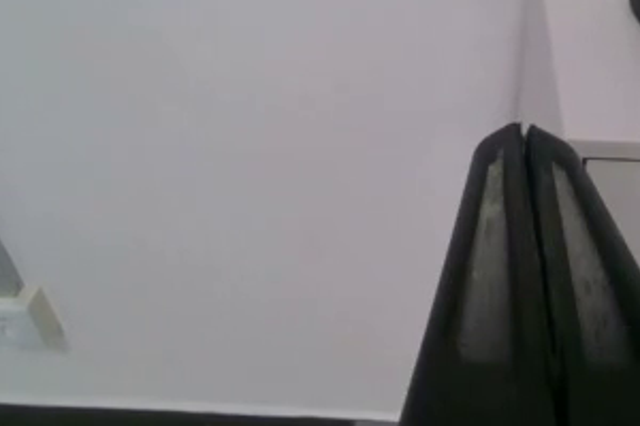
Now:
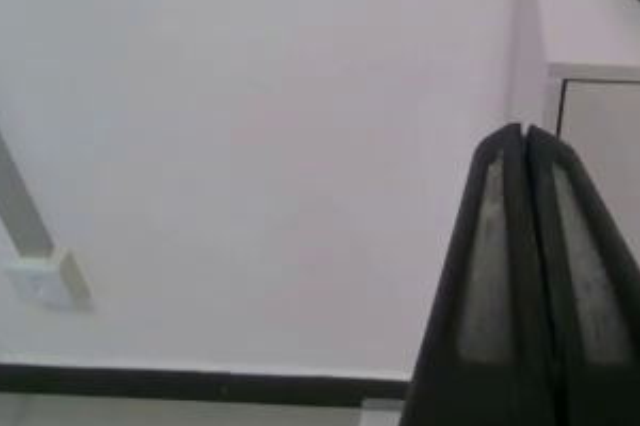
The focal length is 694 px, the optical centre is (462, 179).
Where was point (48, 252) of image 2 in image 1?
[16, 291]
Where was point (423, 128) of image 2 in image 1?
[419, 168]
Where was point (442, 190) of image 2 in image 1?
[439, 232]
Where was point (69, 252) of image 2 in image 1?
[39, 290]
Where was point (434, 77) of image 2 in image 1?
[431, 114]
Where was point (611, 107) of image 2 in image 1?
[636, 189]
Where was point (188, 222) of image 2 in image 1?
[166, 261]
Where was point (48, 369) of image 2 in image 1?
[19, 408]
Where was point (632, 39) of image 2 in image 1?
out of view
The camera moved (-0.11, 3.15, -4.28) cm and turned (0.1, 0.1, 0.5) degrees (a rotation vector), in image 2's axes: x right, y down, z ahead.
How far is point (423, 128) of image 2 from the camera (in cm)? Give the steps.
In image 1: (419, 168)
Lens distortion: small
With the camera's turn undone = (419, 168) rotated by (-0.1, -0.1, -0.5) degrees = (418, 170)
Shift in y = 170 - 128 = 42 px
Pixels from centre = 170 - 179 = -9 px
Depth = (focal length * move down - pixels from centre * move ahead) / shift = (694 * 3.15 - (-9) * (-4.28)) / 42 = (2186.1 - 38.52) / 42 = 2147.58 / 42 = 51.1 cm
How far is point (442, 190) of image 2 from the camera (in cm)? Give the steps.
In image 1: (439, 232)
Lens distortion: small
With the camera's turn undone = (439, 232) rotated by (-0.1, -0.1, -0.5) degrees = (438, 233)
Shift in y = 233 - 190 = 43 px
Pixels from centre = 233 - 179 = 54 px
Depth = (focal length * move down - pixels from centre * move ahead) / shift = (694 * 3.15 - 54 * (-4.28)) / 43 = (2186.1 - (-231.12)) / 43 = 2417.22 / 43 = 56.2 cm
